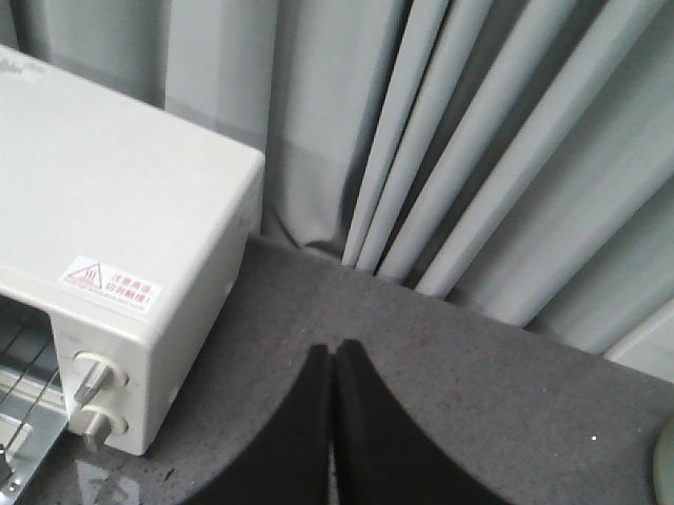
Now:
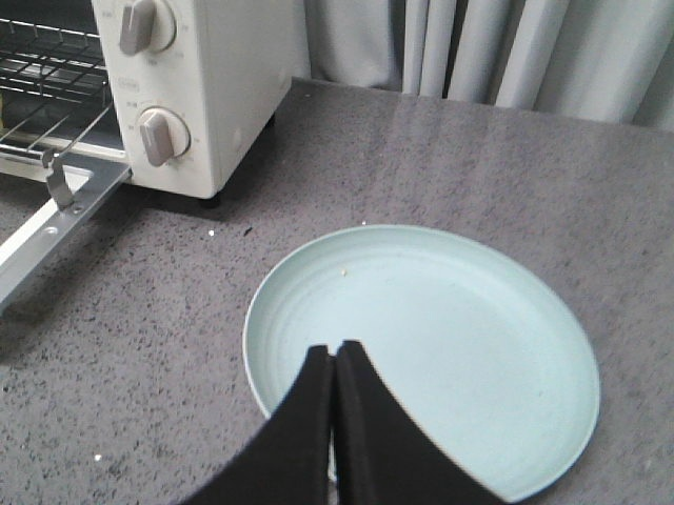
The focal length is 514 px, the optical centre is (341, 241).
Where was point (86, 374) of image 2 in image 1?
out of view
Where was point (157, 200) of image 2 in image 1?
hidden
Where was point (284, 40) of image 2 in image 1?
[234, 266]
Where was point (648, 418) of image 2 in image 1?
out of view
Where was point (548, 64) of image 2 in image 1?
[470, 264]
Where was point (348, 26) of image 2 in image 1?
[299, 196]
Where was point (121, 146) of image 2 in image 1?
[60, 387]
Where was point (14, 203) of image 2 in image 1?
out of view
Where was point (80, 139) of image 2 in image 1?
[20, 382]
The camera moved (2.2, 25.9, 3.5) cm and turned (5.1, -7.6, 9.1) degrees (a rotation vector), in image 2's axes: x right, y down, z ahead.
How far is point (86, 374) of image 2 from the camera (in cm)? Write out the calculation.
In image 1: out of view, so can't triangulate
Depth: about 29.5 cm
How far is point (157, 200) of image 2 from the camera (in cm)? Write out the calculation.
In image 1: hidden, so can't triangulate
Depth: about 42.1 cm
